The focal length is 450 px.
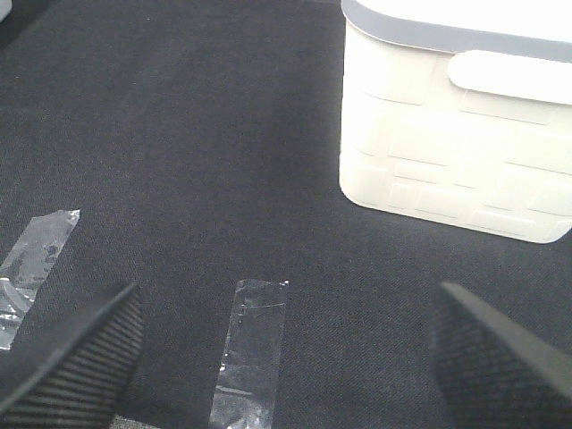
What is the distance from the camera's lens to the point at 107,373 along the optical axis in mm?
99

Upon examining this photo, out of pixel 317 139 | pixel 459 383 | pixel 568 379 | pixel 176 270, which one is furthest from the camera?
pixel 317 139

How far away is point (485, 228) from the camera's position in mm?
399

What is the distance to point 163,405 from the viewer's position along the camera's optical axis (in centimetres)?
31.8

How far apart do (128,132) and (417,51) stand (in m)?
0.338

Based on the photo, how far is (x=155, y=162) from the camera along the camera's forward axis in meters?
0.469

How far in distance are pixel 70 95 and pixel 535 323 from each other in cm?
53.8

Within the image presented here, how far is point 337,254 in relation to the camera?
39.8 centimetres

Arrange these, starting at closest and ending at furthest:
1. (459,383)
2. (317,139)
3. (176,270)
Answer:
(459,383)
(176,270)
(317,139)

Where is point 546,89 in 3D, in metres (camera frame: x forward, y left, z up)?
(0.267, -0.154, 0.065)

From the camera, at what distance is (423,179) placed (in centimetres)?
36.9

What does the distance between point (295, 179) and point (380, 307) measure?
15.5 cm

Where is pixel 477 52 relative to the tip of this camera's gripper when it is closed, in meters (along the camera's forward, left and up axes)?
(0.149, -0.114, 0.119)

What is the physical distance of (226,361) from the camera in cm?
33.7

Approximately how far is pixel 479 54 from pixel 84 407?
27.0 centimetres

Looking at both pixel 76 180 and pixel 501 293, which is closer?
pixel 501 293

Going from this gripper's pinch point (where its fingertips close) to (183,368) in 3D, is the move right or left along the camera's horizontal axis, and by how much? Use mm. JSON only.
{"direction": "left", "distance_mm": 76}

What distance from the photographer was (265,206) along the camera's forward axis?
43.2cm

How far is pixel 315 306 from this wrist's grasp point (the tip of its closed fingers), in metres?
0.253

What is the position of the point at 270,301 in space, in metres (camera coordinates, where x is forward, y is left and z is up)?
(0.368, 0.013, -0.085)

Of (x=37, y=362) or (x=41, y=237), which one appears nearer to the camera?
(x=37, y=362)

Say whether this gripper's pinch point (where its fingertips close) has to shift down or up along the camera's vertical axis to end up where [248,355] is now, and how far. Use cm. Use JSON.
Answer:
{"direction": "down", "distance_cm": 8.7}

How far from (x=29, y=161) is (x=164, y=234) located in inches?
7.09

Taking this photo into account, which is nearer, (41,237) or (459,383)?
(459,383)

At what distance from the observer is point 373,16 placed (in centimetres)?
27.1

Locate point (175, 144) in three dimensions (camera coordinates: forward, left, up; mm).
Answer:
(487, 120, 59)

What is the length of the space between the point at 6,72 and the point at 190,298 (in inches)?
16.24
